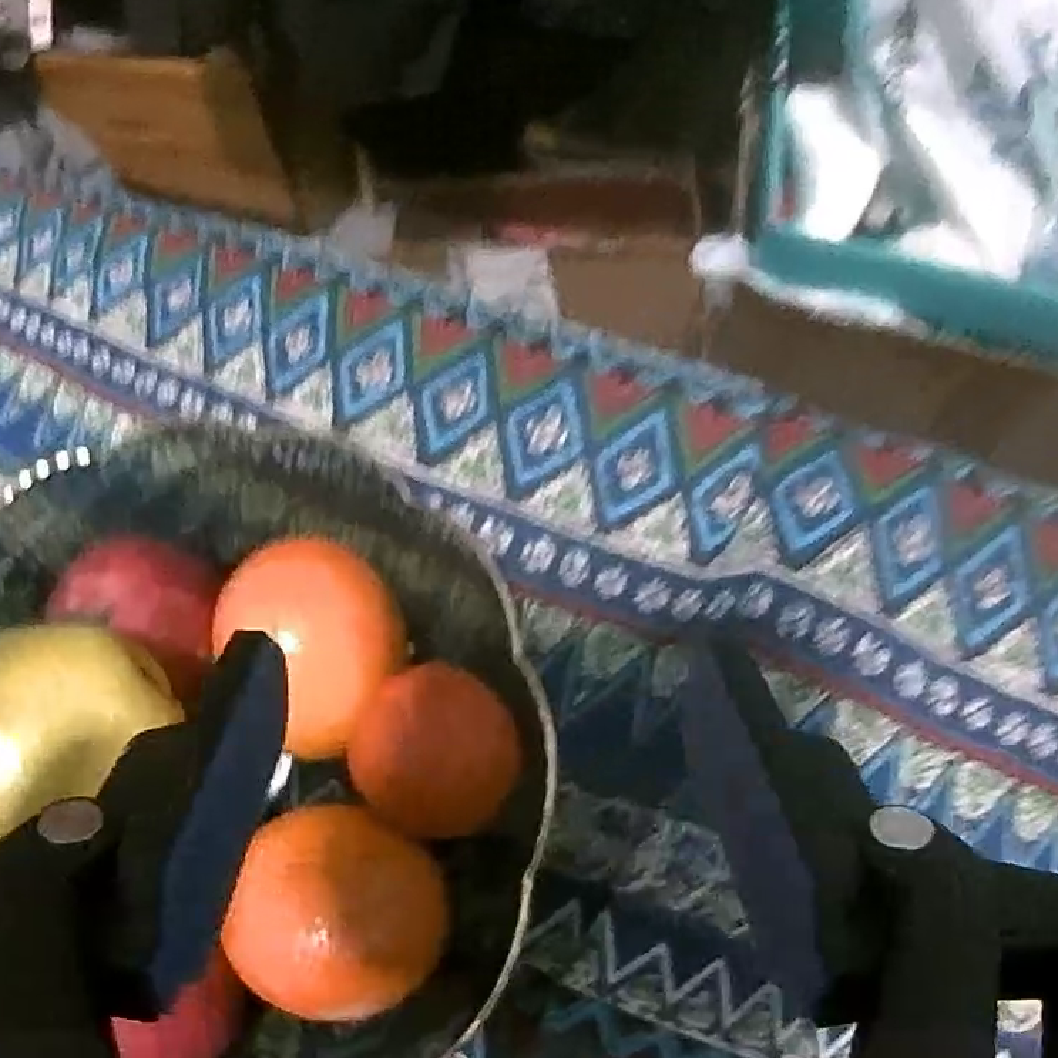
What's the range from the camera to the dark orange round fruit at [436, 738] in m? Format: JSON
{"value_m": 0.219}

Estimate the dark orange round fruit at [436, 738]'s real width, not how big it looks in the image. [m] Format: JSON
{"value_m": 0.044}

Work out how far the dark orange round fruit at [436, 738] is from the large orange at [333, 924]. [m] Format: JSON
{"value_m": 0.057}

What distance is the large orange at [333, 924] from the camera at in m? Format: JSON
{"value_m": 0.196}

